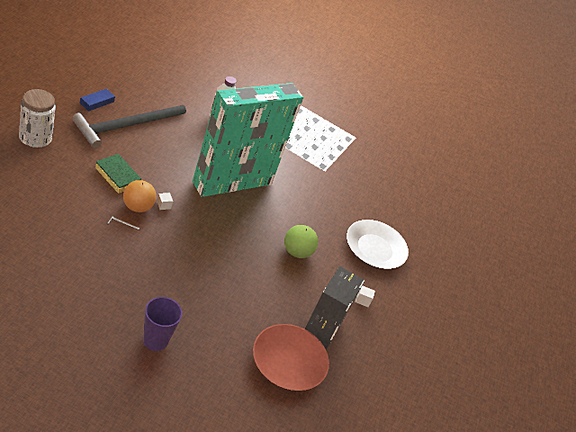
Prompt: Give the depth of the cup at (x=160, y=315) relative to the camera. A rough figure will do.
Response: 1.7 metres.

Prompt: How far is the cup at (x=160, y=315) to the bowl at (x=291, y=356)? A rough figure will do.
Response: 0.3 metres.

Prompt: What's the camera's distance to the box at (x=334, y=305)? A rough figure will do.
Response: 1.7 metres.

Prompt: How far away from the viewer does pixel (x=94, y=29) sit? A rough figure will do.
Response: 2.4 metres.

